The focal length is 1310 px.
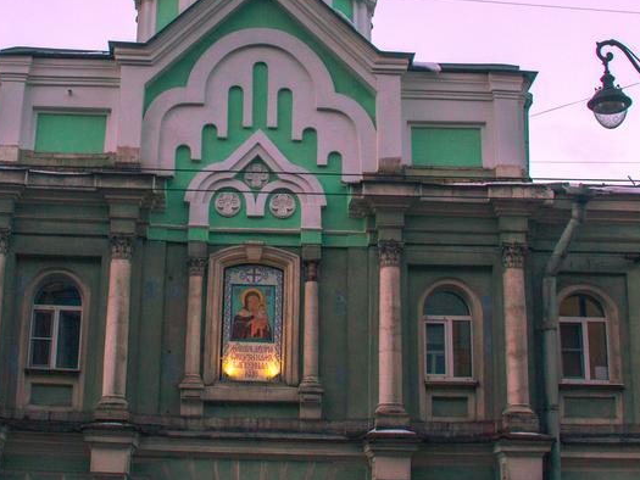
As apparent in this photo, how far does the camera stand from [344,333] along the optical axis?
849 inches

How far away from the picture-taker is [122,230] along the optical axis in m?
21.2

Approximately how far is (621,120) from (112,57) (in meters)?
8.97

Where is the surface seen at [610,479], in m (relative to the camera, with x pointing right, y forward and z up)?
(4.56, 21.35, -3.76)

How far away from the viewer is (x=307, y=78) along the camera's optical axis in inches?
895

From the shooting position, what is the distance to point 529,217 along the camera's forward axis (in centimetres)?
2192

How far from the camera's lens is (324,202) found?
22.0 metres

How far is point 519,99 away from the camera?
2277 cm

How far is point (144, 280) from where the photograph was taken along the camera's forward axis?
70.5ft

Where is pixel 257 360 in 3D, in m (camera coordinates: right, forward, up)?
(-1.02, 21.43, -1.94)

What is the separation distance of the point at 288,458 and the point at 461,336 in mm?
3581

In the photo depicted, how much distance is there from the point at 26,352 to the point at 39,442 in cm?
150

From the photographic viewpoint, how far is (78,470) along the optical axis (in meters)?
20.6

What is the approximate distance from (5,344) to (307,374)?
4.89 metres

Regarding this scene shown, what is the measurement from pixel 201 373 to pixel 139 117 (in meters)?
4.49

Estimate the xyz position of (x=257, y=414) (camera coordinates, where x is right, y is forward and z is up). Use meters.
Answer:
(-1.00, 21.08, -2.77)

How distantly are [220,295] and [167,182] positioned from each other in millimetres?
2112

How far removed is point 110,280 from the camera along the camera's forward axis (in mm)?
21081
